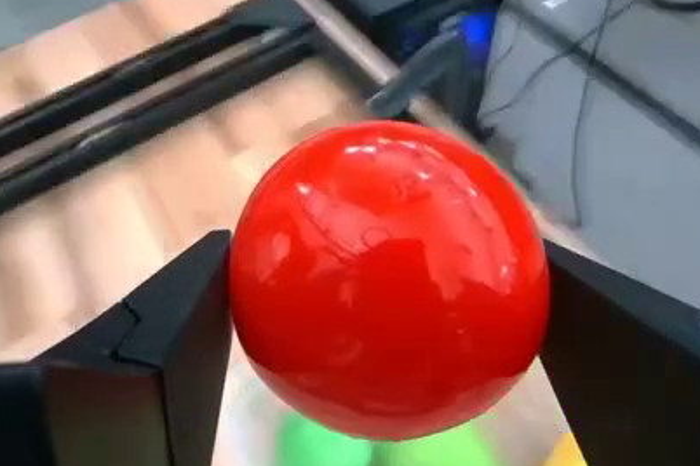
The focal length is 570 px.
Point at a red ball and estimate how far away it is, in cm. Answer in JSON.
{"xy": [390, 265], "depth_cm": 7.8}
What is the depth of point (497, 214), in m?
0.084
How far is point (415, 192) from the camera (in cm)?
8.3
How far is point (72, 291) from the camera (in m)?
0.367
